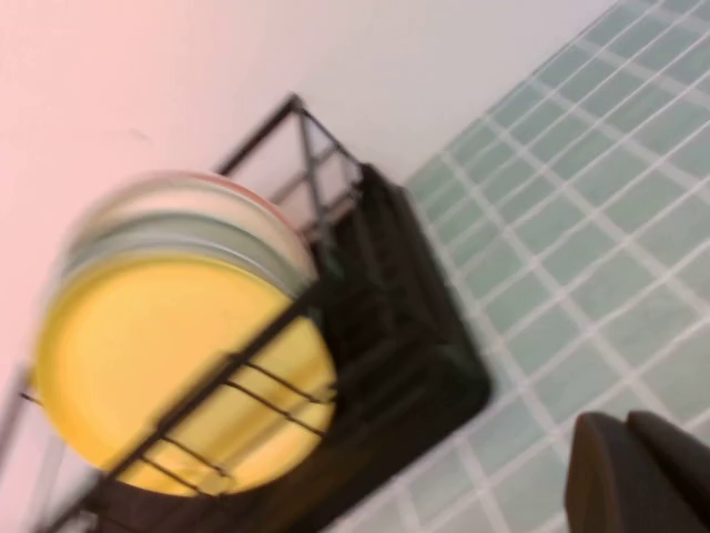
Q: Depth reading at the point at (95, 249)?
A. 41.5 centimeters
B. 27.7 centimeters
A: A
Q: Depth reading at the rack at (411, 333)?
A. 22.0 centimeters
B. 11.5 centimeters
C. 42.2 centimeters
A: C
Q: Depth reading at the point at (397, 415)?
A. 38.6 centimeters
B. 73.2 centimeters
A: A
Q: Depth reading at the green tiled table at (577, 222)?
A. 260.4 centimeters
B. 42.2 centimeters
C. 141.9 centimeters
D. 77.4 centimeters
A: B
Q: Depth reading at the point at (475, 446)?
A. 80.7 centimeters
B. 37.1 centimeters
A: B
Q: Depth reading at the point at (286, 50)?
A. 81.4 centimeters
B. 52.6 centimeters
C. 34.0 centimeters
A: B
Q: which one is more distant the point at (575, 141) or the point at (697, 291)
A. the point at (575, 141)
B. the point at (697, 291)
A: A
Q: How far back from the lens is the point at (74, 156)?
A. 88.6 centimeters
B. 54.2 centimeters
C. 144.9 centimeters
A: B
